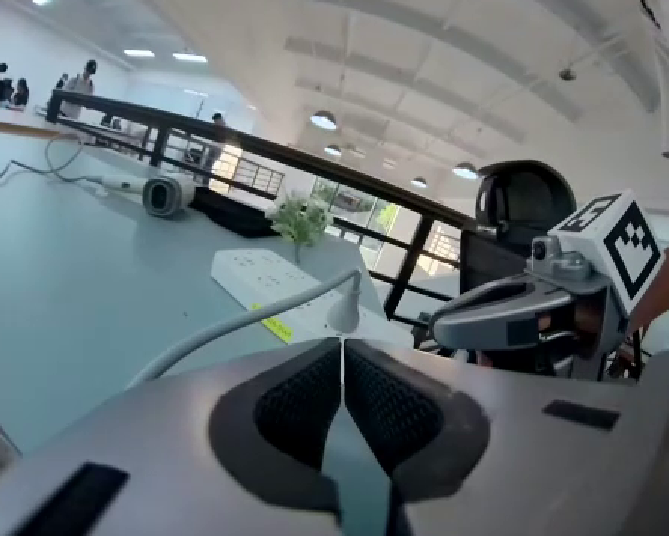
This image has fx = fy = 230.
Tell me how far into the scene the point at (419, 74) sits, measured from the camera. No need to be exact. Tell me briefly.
Along the camera's viewing axis, the point at (419, 74) is 310cm out.
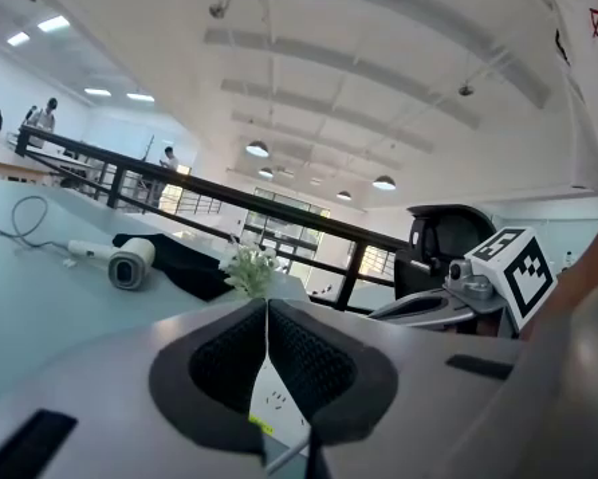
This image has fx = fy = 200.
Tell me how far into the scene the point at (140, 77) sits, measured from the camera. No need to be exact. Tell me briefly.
Along the camera's viewing axis, the point at (140, 77) is 161cm out.
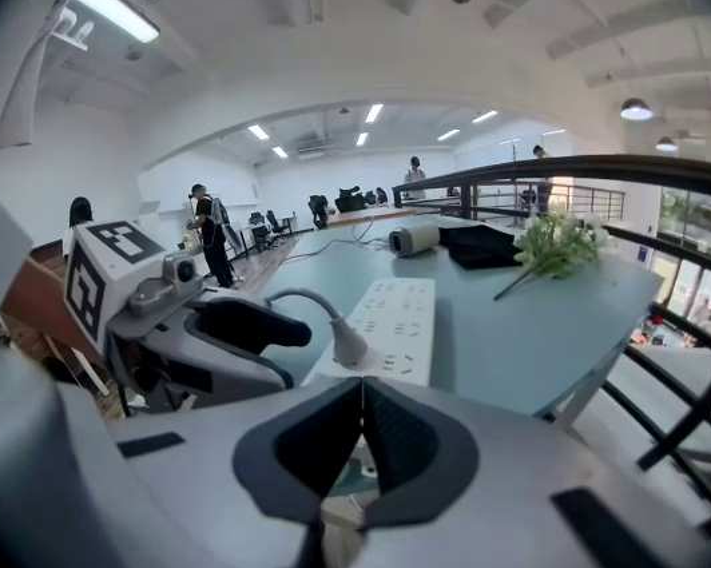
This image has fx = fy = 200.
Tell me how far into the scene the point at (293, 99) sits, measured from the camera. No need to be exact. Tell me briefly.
Along the camera's viewing axis, the point at (293, 99) is 179cm out.
